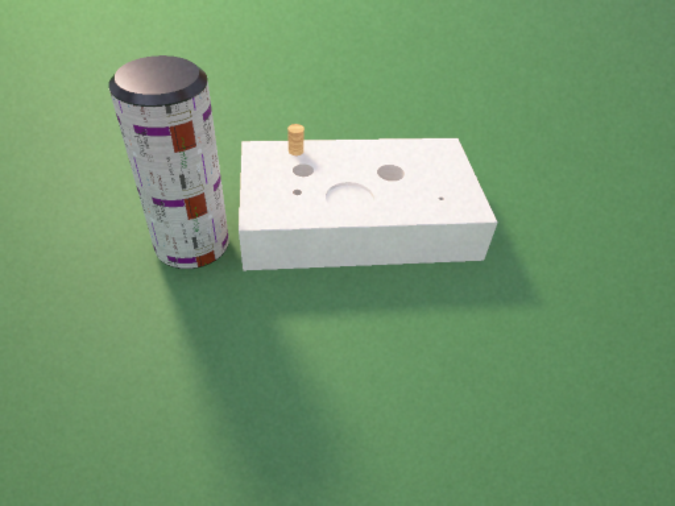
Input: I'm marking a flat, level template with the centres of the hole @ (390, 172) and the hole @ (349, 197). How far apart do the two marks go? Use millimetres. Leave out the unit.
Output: 44
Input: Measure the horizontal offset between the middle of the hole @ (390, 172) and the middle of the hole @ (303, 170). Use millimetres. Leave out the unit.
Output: 66
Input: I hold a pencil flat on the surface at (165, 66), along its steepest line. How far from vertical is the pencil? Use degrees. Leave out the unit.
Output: 90
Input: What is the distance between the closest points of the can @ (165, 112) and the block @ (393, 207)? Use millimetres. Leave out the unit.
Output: 10
